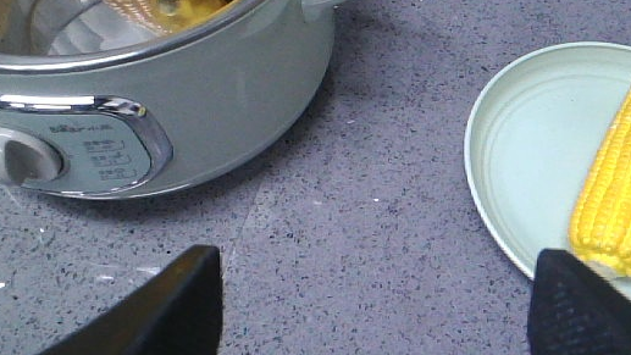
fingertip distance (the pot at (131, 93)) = 19cm
